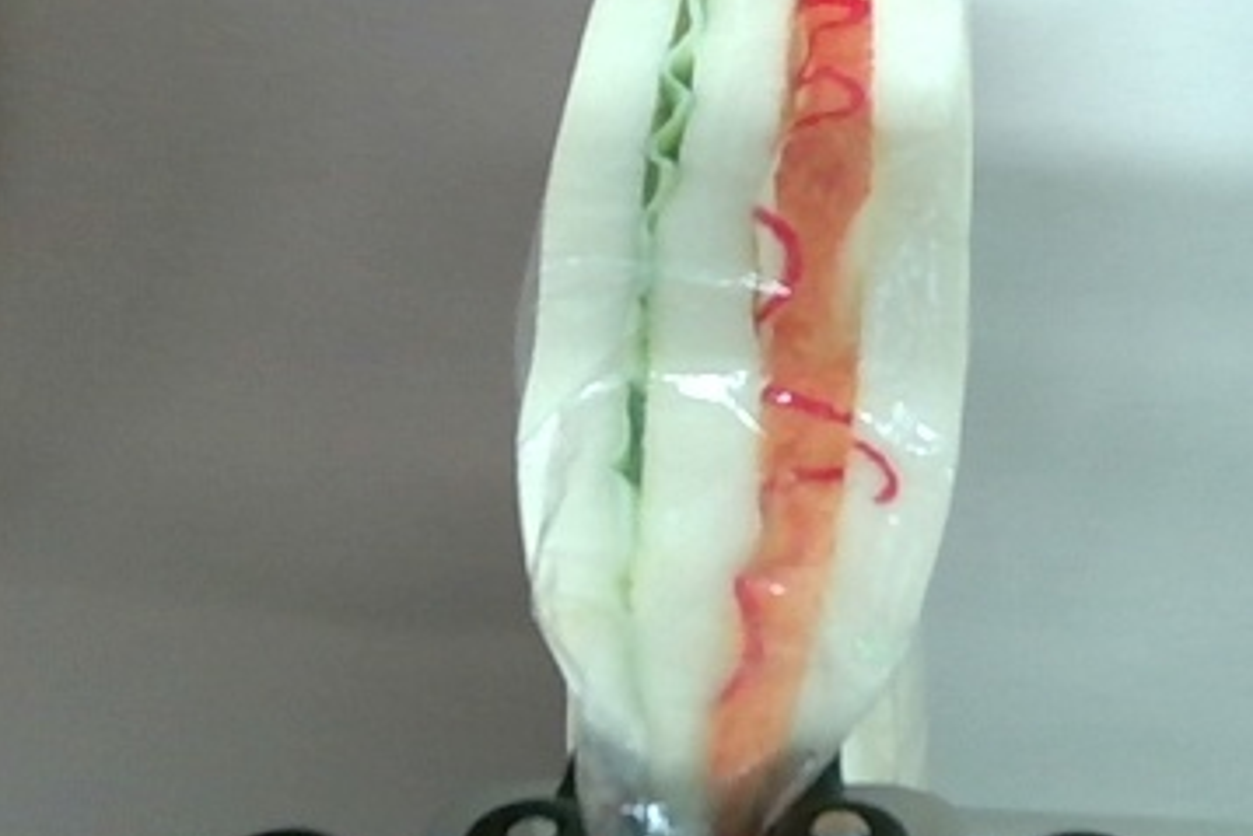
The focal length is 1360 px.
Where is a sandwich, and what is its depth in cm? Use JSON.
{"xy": [754, 344], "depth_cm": 13.1}
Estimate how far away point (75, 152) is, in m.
0.302
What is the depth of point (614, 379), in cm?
13.2
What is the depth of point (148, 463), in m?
0.322
